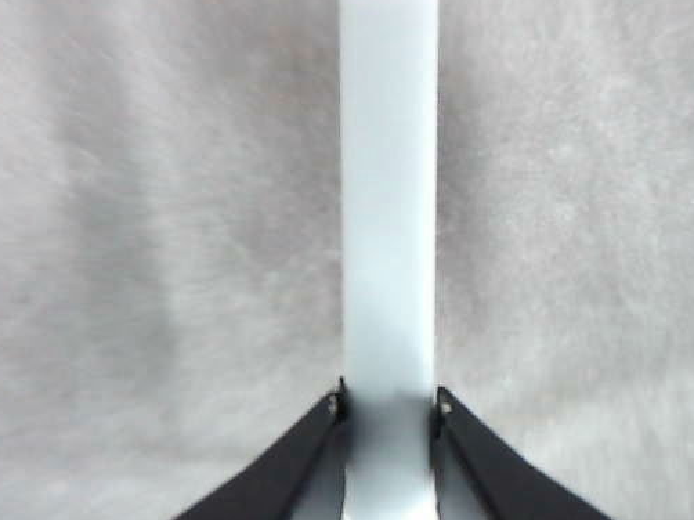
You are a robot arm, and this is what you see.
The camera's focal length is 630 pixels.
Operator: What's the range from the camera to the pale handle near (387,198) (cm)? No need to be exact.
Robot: approximately 11 centimeters
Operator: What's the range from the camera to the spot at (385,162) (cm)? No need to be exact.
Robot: approximately 11 centimeters
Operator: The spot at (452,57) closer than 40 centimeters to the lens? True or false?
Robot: true
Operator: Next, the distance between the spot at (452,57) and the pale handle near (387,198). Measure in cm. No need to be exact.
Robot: approximately 13 centimeters
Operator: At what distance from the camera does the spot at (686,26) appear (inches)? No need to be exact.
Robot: approximately 9 inches
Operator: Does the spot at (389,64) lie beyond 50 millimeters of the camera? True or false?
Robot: true
